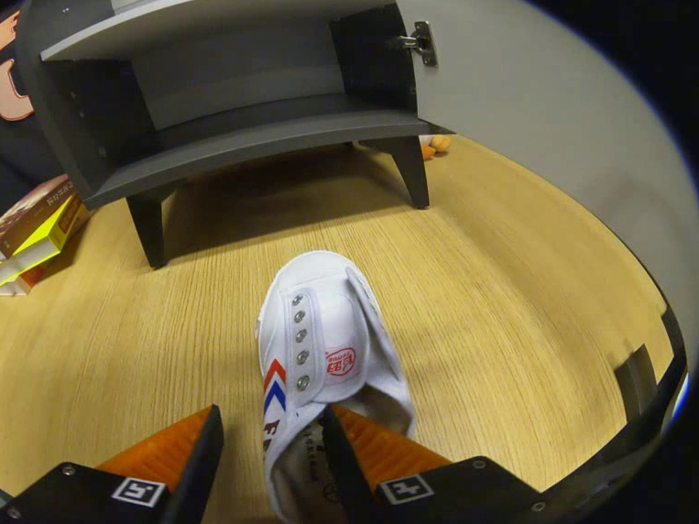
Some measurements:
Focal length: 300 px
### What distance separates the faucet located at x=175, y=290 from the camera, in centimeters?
I can't see the faucet here.

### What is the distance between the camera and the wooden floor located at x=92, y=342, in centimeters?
21.0 centimeters.

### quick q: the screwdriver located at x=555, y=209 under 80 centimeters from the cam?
I can't tell, because I don't see any screwdriver.

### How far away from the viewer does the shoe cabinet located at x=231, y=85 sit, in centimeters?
39.3 centimeters.

